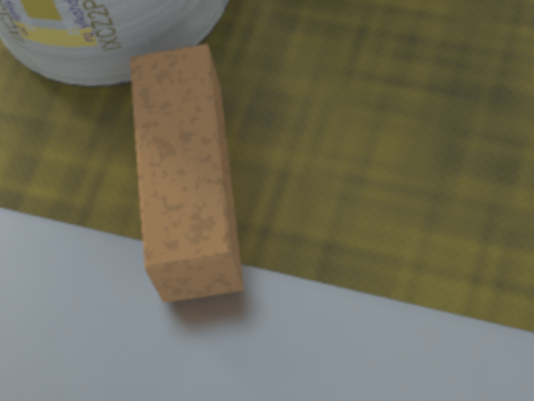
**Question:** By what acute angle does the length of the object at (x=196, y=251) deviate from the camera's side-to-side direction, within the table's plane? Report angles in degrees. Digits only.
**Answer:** 83

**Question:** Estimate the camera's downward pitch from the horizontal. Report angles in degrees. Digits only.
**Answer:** 62

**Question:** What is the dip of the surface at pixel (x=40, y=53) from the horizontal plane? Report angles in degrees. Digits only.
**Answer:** 90

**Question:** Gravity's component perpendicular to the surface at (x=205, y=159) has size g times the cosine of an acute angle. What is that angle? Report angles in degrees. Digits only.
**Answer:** 0

